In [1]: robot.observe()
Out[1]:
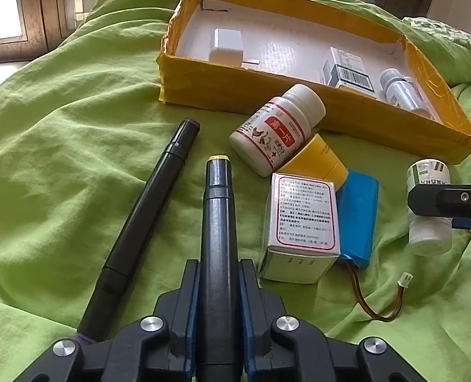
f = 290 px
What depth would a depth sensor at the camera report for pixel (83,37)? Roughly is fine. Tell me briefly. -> Somewhere near 8 in.
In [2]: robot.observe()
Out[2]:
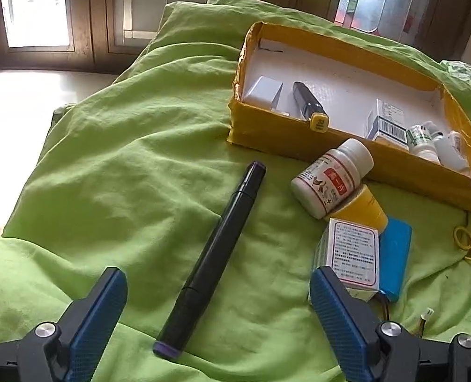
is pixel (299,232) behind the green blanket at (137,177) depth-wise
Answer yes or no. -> yes
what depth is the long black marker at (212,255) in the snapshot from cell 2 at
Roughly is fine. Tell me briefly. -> 6 in or so.
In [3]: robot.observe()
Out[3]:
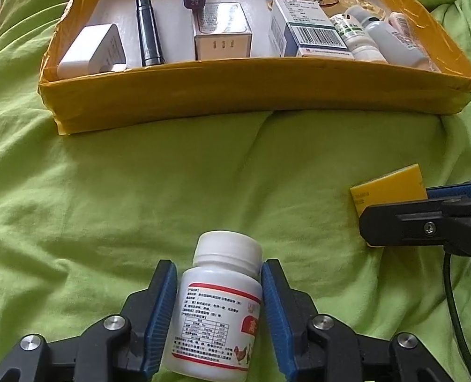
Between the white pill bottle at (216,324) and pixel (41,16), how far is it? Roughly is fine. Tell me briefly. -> Around 12 in.
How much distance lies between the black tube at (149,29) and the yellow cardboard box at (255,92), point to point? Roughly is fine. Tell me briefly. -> approx 4 in
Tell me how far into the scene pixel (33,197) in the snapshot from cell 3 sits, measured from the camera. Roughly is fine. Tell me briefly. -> 5 in from the camera.
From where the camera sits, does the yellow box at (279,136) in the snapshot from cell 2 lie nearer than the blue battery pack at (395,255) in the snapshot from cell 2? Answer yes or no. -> no
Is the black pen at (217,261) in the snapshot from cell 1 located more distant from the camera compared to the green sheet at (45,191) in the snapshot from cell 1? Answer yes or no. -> no
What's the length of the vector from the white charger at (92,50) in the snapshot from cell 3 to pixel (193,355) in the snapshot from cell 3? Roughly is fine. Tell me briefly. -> That's roughly 6 in.
